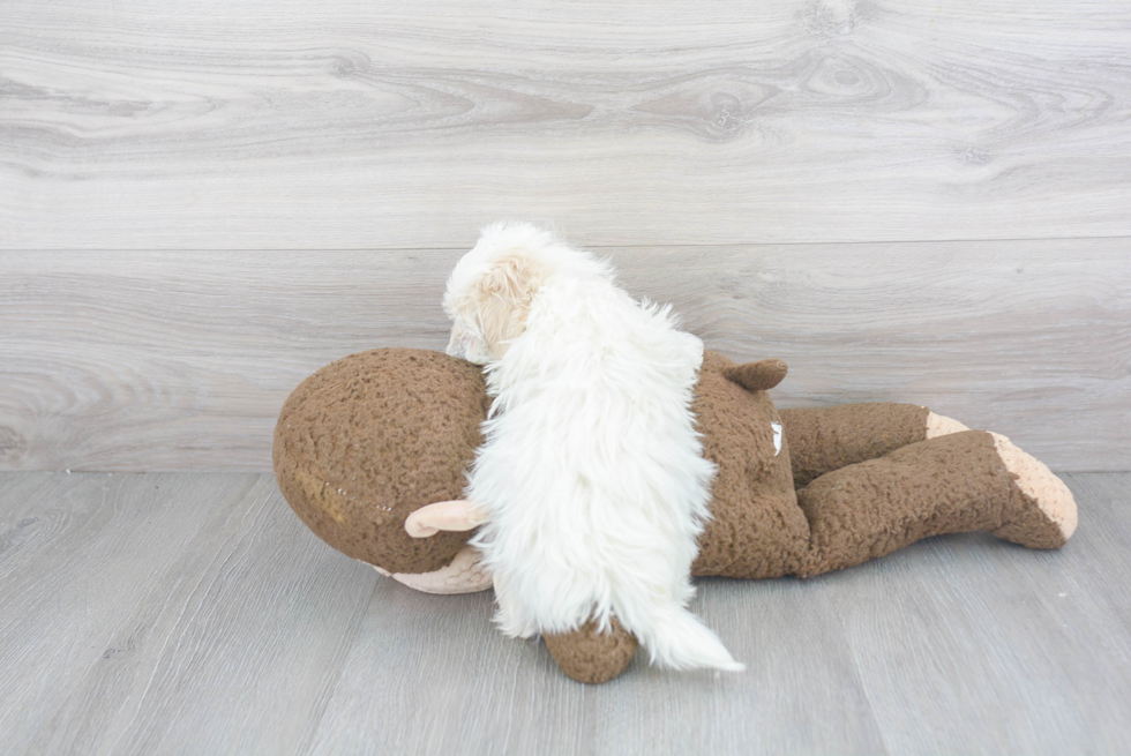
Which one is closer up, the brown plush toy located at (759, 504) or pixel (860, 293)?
The brown plush toy located at (759, 504)
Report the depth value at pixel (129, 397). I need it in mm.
847 mm
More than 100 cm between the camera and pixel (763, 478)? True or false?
False
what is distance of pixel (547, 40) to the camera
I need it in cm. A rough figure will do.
71 cm
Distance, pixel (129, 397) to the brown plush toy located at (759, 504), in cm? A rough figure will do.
54 cm
